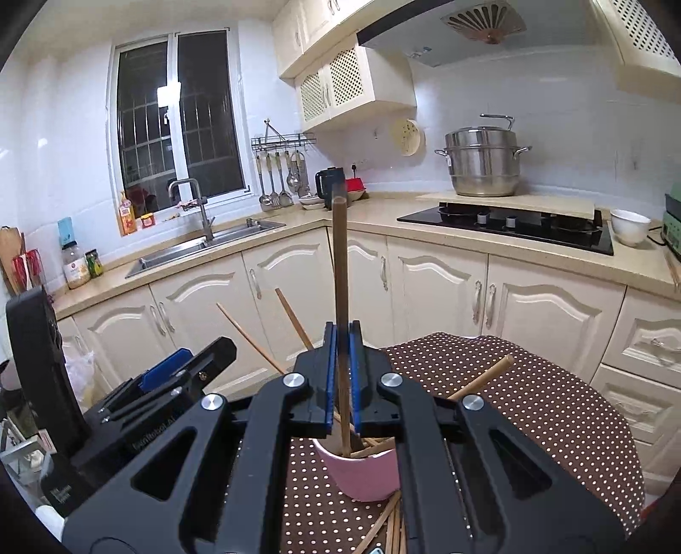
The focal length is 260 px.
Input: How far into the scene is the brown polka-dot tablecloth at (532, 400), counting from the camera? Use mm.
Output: The camera is 246 millimetres from the brown polka-dot tablecloth at (532, 400).
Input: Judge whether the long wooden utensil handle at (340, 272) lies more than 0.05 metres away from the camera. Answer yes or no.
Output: Yes.
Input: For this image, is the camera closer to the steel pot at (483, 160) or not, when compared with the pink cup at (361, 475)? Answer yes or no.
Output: No.
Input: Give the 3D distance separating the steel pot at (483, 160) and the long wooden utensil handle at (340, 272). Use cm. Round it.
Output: Approximately 88 centimetres.
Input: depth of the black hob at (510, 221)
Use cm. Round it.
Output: 64 centimetres, roughly.
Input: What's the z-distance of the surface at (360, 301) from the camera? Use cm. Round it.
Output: Around 125 centimetres.
